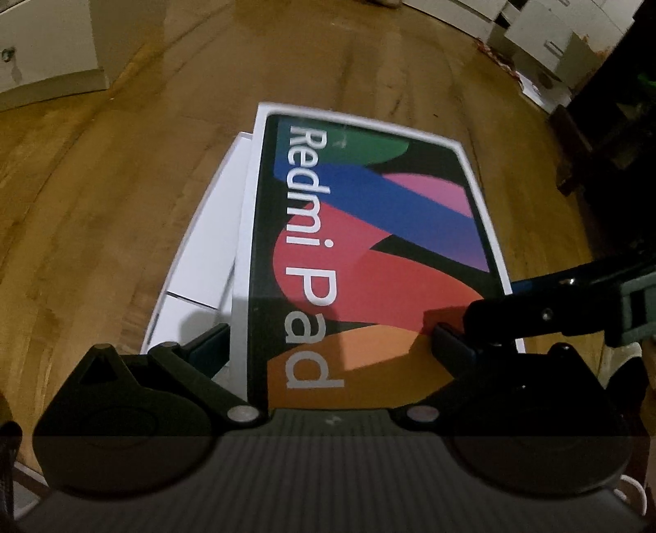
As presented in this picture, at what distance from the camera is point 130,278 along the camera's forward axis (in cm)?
23.3

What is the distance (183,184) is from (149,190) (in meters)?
0.04

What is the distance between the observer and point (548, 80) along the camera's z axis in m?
0.97

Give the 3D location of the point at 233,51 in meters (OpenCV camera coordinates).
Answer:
(-0.179, -0.383, 0.430)

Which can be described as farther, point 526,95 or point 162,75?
point 526,95

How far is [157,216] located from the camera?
0.873 feet

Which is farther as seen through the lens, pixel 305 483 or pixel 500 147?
pixel 500 147

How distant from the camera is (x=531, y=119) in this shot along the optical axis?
0.78m

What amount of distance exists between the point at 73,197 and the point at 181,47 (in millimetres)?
357

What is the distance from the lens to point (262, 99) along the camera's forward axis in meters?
0.39

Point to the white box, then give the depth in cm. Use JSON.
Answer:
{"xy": [205, 250], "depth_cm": 26.1}

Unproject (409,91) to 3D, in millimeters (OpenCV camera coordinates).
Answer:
(148, -347, 530)

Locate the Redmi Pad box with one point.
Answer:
[369, 263]

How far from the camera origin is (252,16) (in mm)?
522

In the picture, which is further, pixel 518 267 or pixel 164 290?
pixel 518 267

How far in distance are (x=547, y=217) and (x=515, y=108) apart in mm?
490

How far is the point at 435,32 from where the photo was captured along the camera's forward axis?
2.889 feet

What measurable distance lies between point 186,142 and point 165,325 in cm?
21.6

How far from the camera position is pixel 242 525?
0.114ft
